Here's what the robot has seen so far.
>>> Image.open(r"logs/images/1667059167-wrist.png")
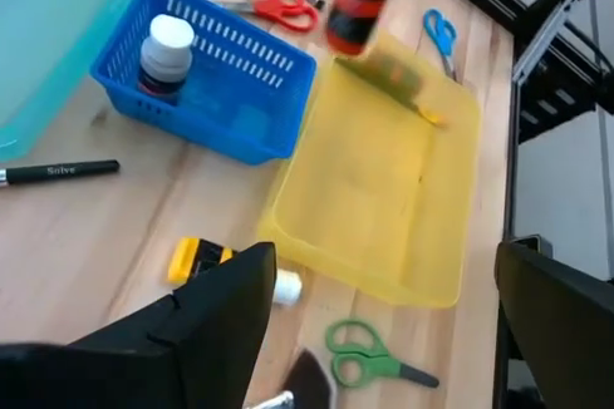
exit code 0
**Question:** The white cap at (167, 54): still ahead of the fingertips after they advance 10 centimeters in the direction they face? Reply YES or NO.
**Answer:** YES

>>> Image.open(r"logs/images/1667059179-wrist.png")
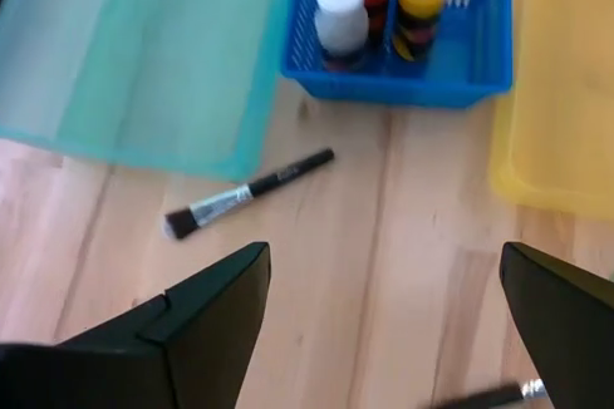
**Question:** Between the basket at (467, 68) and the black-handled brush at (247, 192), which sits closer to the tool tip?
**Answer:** The black-handled brush

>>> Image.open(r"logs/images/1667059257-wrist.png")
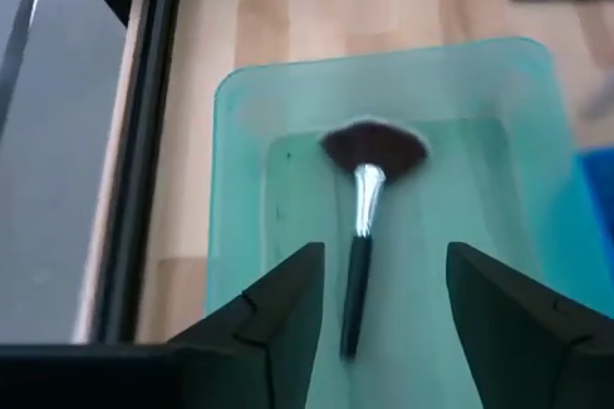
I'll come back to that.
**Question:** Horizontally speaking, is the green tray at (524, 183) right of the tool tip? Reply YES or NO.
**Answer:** YES

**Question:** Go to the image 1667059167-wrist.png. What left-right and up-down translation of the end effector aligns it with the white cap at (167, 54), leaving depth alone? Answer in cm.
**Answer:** Left: 13.3 centimeters / up: 4.7 centimeters

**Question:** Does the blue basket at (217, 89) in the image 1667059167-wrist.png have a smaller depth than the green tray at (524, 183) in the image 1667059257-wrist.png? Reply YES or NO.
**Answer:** NO

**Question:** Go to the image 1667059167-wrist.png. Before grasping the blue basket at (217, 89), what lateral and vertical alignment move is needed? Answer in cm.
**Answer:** Left: 13.7 centimeters / up: 1.2 centimeters

